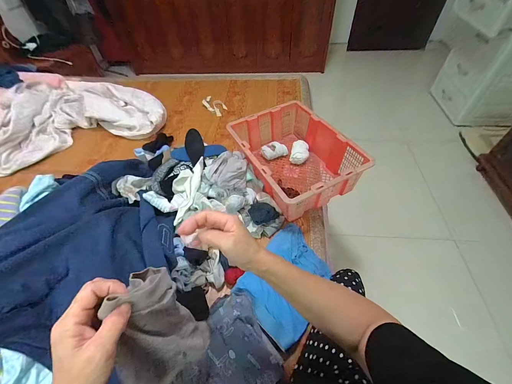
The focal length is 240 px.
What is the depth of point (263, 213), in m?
0.76
